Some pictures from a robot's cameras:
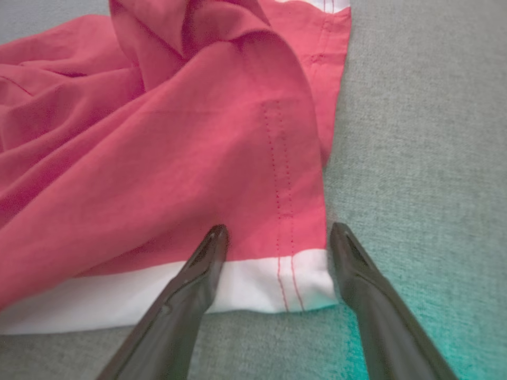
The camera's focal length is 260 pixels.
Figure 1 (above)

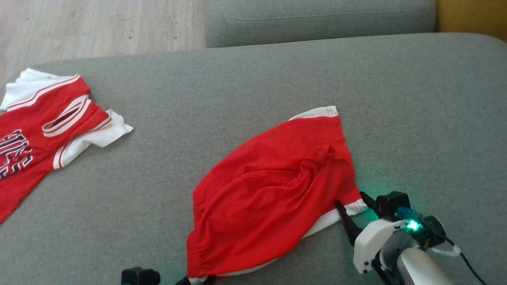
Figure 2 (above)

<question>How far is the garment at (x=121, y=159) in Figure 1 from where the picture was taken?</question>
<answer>Close to 89 mm.</answer>
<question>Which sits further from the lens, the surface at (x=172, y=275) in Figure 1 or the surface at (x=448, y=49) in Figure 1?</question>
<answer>Farther: the surface at (x=448, y=49) in Figure 1</answer>
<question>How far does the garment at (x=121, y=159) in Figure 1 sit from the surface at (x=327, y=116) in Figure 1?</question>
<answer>Roughly 87 mm in a straight line.</answer>
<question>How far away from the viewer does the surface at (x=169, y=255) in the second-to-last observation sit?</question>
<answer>Close to 101 mm.</answer>
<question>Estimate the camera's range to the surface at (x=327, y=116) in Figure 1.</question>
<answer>Approximately 121 mm.</answer>
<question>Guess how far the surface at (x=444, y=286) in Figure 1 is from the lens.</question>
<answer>Approximately 83 mm.</answer>
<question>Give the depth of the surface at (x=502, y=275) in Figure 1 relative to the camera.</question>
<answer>Somewhere near 81 mm.</answer>
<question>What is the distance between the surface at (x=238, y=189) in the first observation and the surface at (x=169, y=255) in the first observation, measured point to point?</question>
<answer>Looks like 37 mm.</answer>
